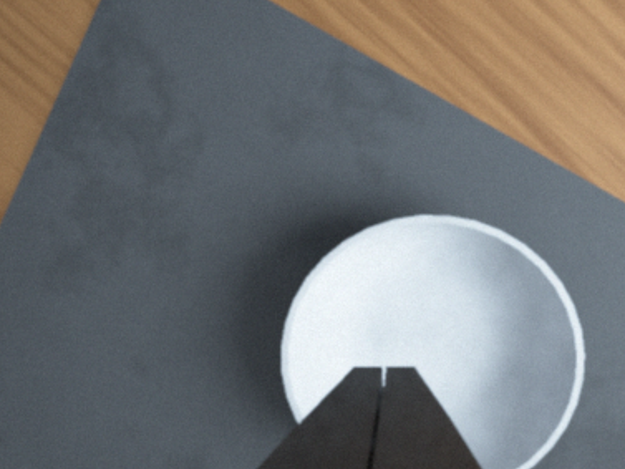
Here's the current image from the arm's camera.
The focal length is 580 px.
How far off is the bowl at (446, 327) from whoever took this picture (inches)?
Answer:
11.0 in.
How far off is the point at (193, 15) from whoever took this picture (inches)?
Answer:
10.7 in.
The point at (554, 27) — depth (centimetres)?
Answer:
24.7 cm.
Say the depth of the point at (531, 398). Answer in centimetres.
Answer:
26.6 cm.
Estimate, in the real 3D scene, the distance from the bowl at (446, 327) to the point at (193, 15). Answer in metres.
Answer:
0.191 m.
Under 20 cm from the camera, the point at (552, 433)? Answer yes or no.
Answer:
No.
